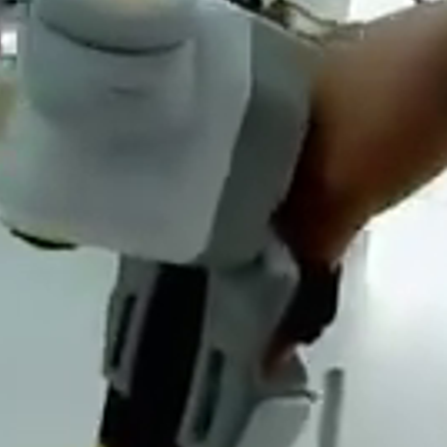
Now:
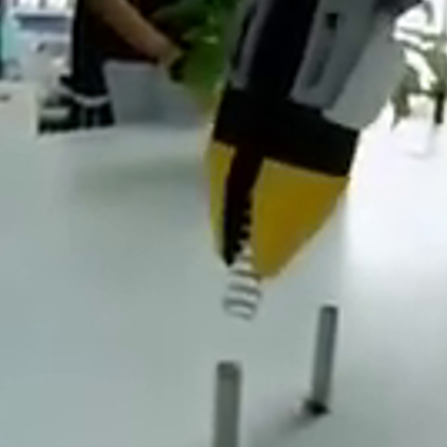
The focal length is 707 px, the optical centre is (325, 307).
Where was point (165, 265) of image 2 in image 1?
hidden
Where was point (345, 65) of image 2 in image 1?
moved
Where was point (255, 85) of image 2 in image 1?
moved
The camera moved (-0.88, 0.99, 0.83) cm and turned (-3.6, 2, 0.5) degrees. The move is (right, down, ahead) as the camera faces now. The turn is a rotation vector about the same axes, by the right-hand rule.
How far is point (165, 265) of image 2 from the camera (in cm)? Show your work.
Match in image 1: hidden, so can't triangulate
Estimated depth ≈ 60.6 cm
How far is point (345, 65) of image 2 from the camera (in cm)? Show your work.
Match in image 1: it moved, so can't triangulate
Estimated depth ≈ 22.6 cm
